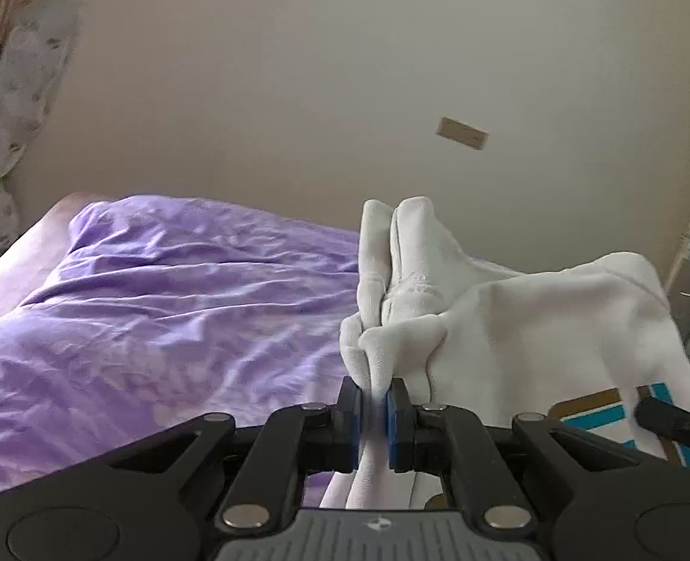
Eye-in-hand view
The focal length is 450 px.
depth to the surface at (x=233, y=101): 168 cm.
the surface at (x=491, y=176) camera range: 200 cm.
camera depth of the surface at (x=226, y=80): 163 cm.
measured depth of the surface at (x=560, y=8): 170 cm.
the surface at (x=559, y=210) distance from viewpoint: 211 cm.
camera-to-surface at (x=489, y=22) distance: 171 cm.
